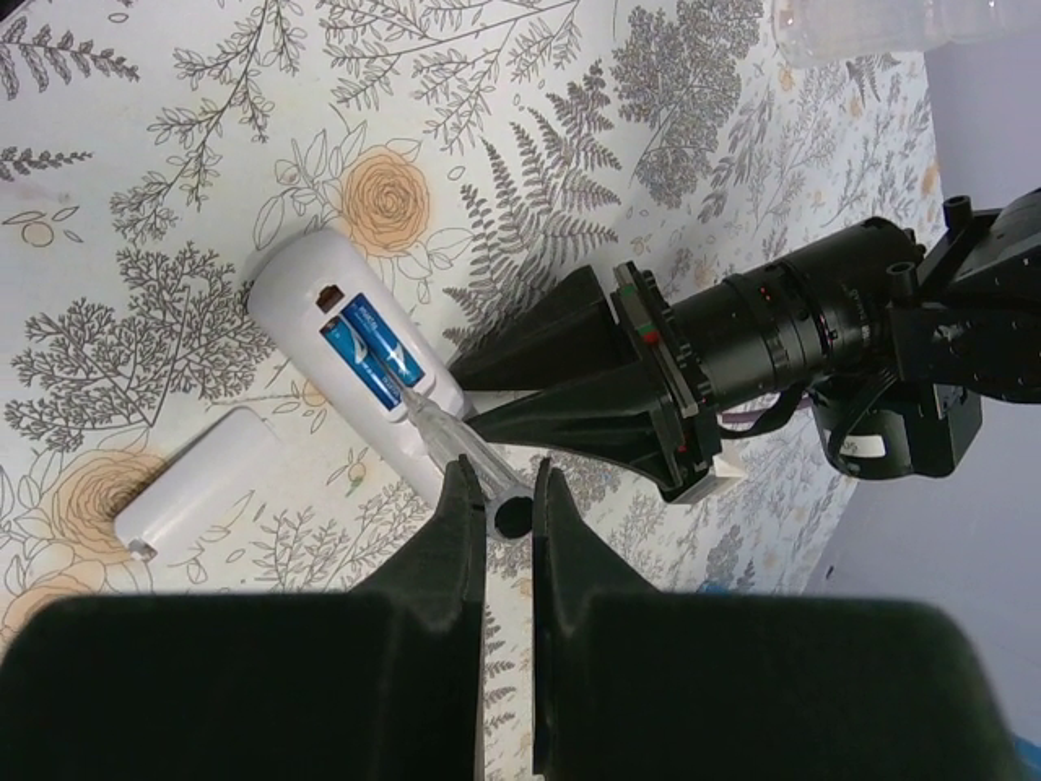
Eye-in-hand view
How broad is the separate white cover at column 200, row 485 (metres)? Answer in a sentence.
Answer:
A grasp on the separate white cover at column 200, row 485 requires a jaw opening of about 0.028 meters.
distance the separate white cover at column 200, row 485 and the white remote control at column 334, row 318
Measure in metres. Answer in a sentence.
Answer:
A straight line from the separate white cover at column 200, row 485 to the white remote control at column 334, row 318 would be 0.077 meters long.
